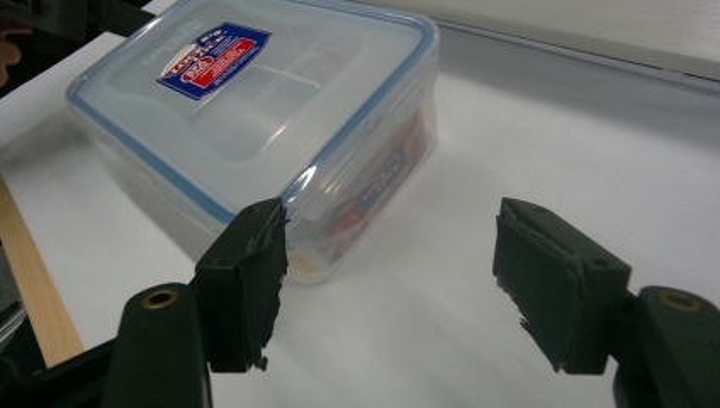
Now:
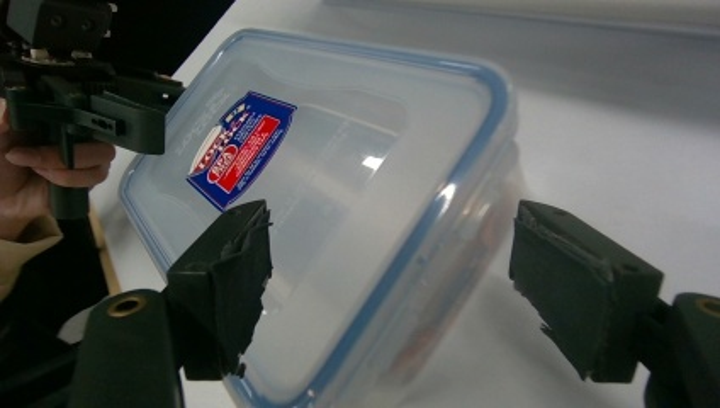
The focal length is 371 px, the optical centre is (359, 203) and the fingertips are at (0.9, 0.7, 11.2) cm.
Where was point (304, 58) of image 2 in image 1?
[278, 4]
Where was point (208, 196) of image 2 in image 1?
[181, 91]
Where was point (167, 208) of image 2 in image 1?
[131, 103]
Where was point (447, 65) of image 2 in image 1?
[391, 16]
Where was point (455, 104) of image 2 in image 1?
[395, 39]
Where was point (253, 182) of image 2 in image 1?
[230, 80]
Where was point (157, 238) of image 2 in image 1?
[116, 126]
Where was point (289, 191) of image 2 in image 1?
[263, 85]
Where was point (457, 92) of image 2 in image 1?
[399, 32]
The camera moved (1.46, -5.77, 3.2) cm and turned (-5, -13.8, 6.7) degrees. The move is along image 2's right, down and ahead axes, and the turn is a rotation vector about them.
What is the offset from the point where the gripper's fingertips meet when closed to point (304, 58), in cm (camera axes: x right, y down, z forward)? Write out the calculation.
In image 1: (278, 4)
Lens distortion: small
With the camera's turn undone = (278, 4) rotated by (5, 13.8, -6.7) degrees = (342, -27)
Parallax in y = -27 - 58 = -85 px
Pixels from centre = -27 - 203 = -230 px
Depth = (focal length * move down - pixels from centre * move ahead) / parallax = (371 * (-5.77) - (-230) * 3.2) / (-85) = (-2140.67 - (-736)) / (-85) = -1404.67 / (-85) = 16.5 cm
Right of the camera = (x - centre x) * depth / focal length = (304 - 359) * 16.5 / 371 = -2.4 cm
Down from the camera = (y - centre y) * depth / focal length = (58 - 203) * 16.5 / 371 = -6.4 cm
From the fingertips = (right, down, depth) - fingertips = (-2.4, -6.4, 16.5) - (0.9, 0.7, 11.2) = (-3.3, -7.1, 5.3) cm
Between the fingers? no
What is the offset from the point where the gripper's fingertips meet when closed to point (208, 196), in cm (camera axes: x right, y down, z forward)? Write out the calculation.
In image 1: (181, 91)
Lens distortion: small
With the camera's turn undone = (181, 91) rotated by (5, 13.8, -6.7) degrees = (265, 81)
Parallax in y = 81 - 196 = -115 px
Pixels from centre = 81 - 203 = -122 px
Depth = (focal length * move down - pixels from centre * move ahead) / parallax = (371 * (-5.77) - (-122) * 3.2) / (-115) = (-2140.67 - (-390.4)) / (-115) = -1750.27 / (-115) = 15.2 cm
Right of the camera = (x - centre x) * depth / focal length = (208 - 359) * 15.2 / 371 = -6.2 cm
Down from the camera = (y - centre y) * depth / focal length = (196 - 203) * 15.2 / 371 = -0.3 cm
From the fingertips = (right, down, depth) - fingertips = (-6.2, -0.3, 15.2) - (0.9, 0.7, 11.2) = (-7.1, -1.0, 4.0) cm
Between the fingers? no
